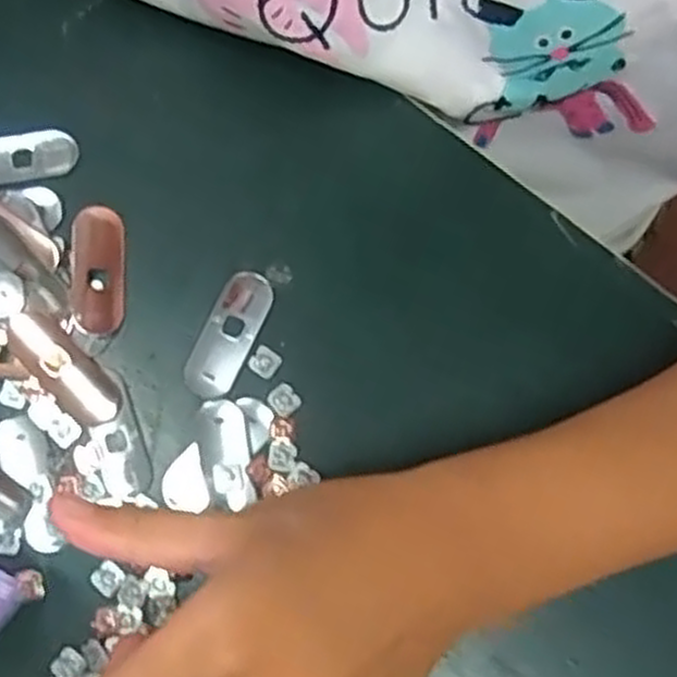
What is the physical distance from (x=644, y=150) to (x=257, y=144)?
21.4 cm

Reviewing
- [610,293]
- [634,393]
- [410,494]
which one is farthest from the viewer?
[610,293]

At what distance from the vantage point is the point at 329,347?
32.2 cm

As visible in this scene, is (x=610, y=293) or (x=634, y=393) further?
(x=610, y=293)

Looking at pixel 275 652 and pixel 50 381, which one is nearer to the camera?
pixel 275 652

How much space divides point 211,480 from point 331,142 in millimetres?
140

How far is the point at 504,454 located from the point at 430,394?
0.052m

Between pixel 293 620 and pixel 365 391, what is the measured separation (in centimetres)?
10.8

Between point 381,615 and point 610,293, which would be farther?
point 610,293

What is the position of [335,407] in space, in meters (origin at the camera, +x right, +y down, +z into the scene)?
(-0.001, 0.026, 0.317)

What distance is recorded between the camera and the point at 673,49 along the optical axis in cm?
36.1

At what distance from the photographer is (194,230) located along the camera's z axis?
33.1 centimetres

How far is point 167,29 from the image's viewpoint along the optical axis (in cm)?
34.1

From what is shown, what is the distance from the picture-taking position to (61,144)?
33.3cm

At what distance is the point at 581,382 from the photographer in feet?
1.057

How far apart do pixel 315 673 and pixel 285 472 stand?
0.092 metres

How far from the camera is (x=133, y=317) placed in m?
0.321

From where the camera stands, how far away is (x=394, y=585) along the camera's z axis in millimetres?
243

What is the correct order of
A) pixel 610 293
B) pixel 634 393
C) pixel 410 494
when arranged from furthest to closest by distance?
pixel 610 293 → pixel 634 393 → pixel 410 494

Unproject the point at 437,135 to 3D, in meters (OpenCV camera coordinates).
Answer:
(0.039, -0.080, 0.337)

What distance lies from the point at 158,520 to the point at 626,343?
0.610 ft

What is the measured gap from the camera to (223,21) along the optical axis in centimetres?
31.4

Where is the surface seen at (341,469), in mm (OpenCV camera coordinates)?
(1, 48, 313)
